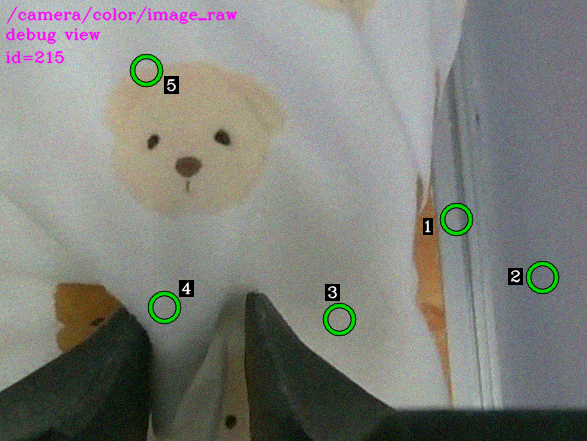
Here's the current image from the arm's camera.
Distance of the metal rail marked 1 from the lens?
roughly 50.1 cm
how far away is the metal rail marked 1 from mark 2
roughly 8.5 cm
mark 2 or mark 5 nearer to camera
mark 5
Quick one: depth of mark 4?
roughly 12.4 cm
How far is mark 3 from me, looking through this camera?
roughly 14.9 cm
